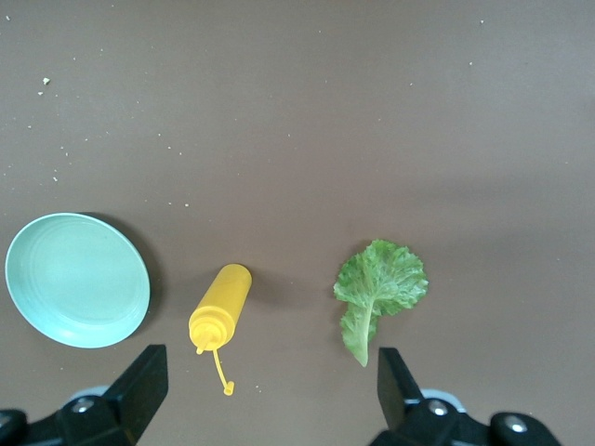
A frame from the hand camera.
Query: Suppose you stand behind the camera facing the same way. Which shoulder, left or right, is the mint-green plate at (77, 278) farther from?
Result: Right
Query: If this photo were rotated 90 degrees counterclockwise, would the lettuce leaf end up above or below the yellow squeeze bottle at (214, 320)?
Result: Above
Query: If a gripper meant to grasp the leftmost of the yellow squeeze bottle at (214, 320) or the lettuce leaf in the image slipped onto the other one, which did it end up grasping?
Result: The lettuce leaf
